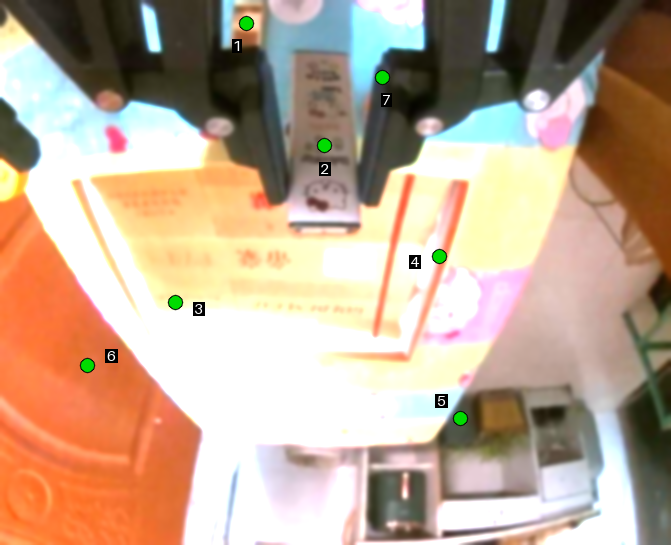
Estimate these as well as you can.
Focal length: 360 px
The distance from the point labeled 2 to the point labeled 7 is 0.05 meters.
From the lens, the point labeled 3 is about 0.37 meters away.
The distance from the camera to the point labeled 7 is 0.08 meters.
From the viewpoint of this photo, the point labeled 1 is 0.17 meters away.
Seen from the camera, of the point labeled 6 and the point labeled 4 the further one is the point labeled 6.
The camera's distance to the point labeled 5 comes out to 1.56 meters.
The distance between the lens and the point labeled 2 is 0.12 meters.
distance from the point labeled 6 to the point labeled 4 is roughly 0.64 meters
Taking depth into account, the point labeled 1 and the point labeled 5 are 1.76 meters apart.
